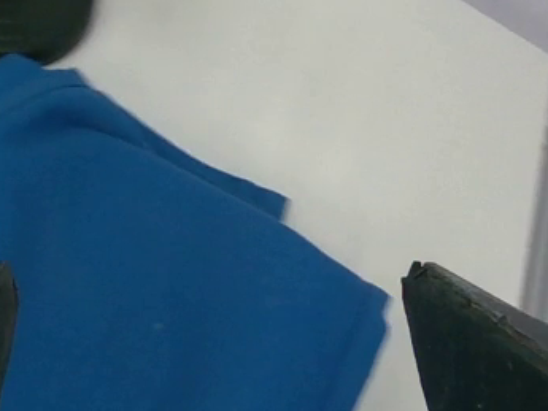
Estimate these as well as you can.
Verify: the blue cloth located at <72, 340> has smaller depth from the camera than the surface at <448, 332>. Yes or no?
No.
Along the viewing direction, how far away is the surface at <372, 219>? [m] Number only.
0.453
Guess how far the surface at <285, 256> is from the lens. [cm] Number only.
35.1
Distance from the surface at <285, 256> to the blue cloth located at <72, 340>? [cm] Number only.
11.3
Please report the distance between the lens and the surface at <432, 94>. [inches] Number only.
20.4
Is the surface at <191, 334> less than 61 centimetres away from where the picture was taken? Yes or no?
Yes.
